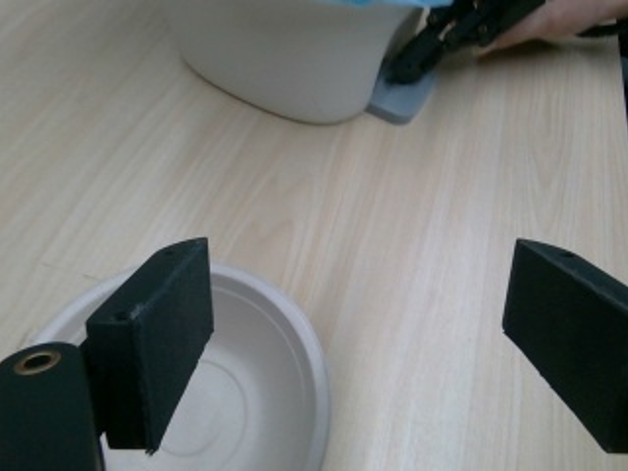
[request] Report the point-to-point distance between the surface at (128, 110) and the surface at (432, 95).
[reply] 241 millimetres.
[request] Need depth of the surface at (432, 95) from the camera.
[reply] 354 millimetres.
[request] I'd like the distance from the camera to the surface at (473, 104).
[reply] 351 millimetres.
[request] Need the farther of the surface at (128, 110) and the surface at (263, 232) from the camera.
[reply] The surface at (128, 110).
